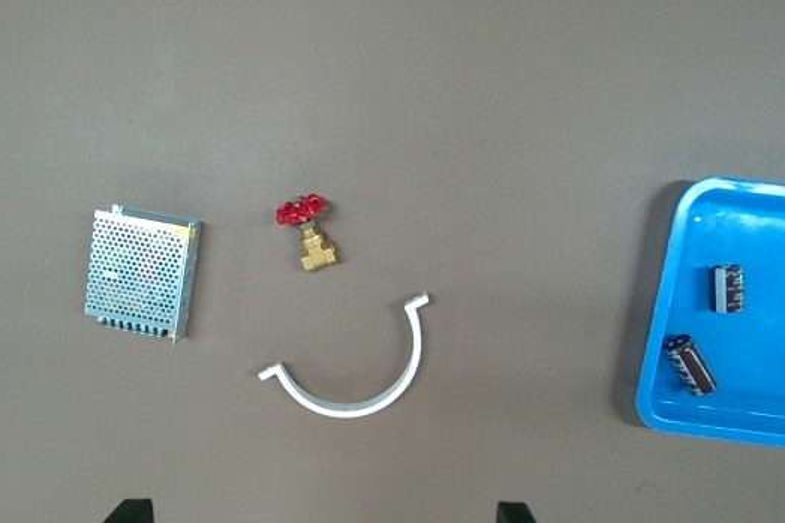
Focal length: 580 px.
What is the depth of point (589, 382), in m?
0.63
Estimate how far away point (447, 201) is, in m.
0.61
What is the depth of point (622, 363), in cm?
62.8
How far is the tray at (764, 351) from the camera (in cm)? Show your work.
True size ≈ 26.3 cm
Edges: (733, 440), (766, 183)
Size in the image = √((766 − 733)² + (440 − 183)²) = 259 px
Distance from the camera = focal length × true size / size in the image = 580 × 26.3 / 259 = 58.9 cm
